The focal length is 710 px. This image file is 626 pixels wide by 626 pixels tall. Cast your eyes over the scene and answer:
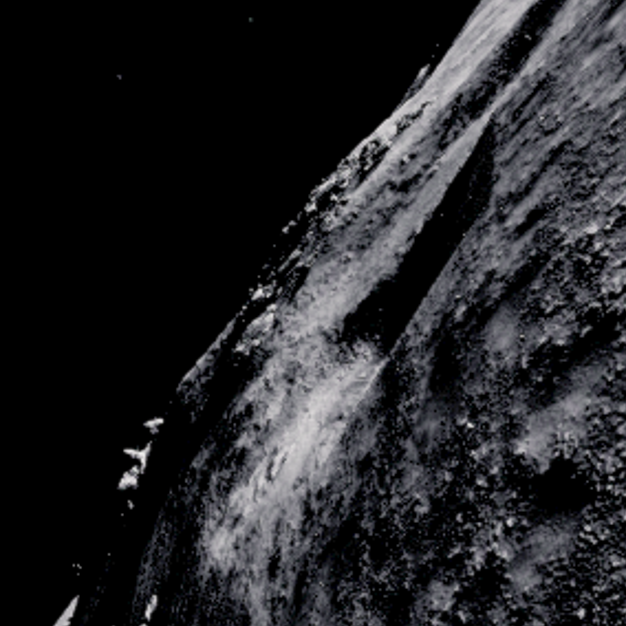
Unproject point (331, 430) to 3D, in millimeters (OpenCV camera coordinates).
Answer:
(494, 2431, 15143)

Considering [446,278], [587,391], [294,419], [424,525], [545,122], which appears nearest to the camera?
[587,391]

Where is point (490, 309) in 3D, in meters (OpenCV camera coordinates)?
(1.89, -0.05, 7.23)

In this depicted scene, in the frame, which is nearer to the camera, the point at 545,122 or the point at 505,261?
the point at 505,261

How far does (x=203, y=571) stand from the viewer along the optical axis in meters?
18.7

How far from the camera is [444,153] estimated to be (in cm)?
2511

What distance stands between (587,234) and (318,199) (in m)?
36.2

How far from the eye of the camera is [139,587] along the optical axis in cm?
3086

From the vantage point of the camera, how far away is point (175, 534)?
29122 mm

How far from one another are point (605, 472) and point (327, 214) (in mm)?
35080

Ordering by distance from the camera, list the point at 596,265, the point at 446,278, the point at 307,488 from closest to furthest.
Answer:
1. the point at 596,265
2. the point at 446,278
3. the point at 307,488

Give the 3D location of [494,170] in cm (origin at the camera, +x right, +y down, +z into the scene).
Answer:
(297, -232, 1097)

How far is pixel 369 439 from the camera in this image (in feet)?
33.6

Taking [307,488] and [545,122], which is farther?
[307,488]

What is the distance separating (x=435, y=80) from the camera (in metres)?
44.1

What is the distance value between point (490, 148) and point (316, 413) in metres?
8.63

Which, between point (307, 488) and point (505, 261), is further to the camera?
point (307, 488)

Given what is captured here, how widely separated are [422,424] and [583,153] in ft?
11.1

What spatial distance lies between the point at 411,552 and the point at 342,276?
23.3 m

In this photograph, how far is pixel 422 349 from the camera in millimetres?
9673

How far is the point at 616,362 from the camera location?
408cm

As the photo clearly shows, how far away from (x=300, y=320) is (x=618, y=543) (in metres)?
27.2

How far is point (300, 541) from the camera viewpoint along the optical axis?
11.8m
